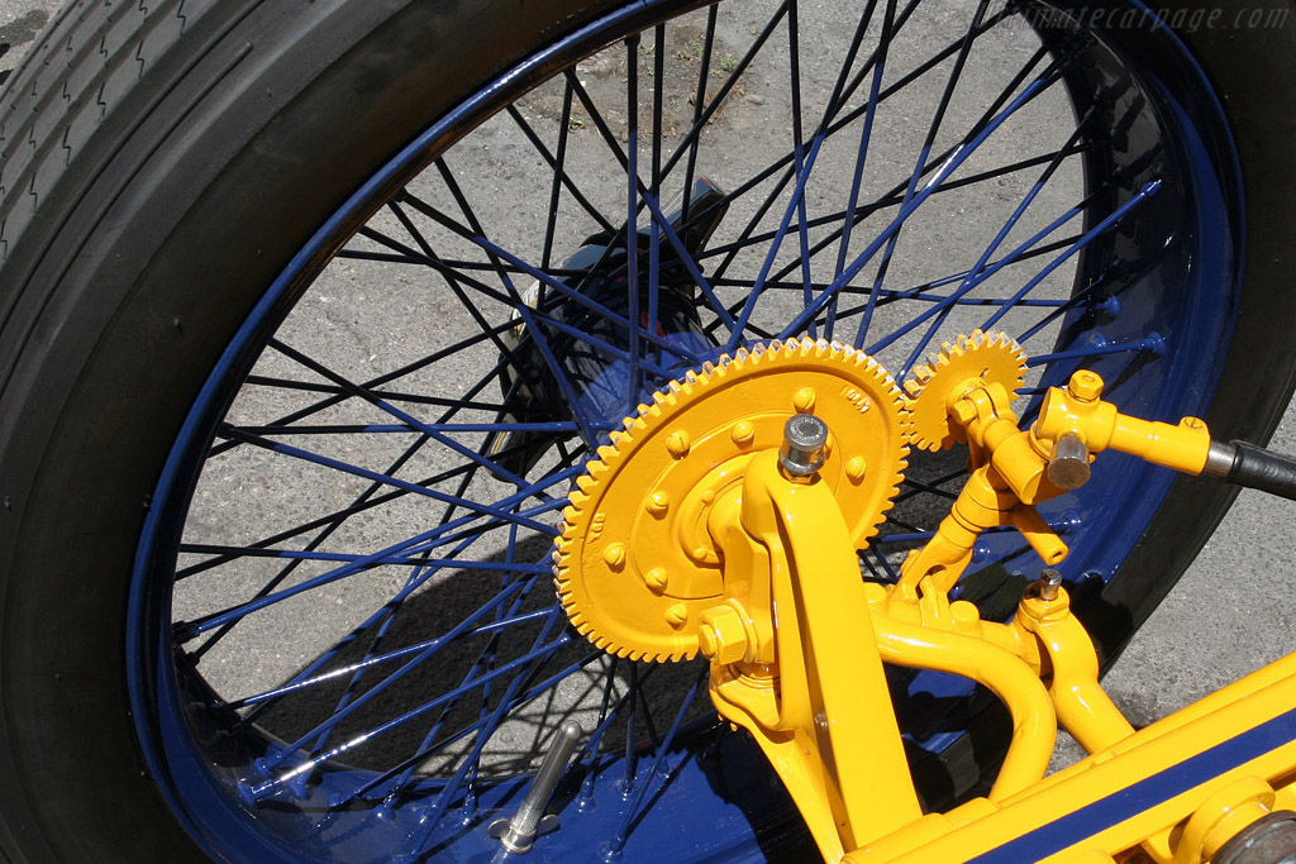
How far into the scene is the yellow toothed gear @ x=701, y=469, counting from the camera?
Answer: 83.3 centimetres
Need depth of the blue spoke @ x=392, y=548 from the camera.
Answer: 86.1 centimetres
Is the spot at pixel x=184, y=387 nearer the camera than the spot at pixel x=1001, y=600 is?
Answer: Yes
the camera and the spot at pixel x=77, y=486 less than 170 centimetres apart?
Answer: Yes
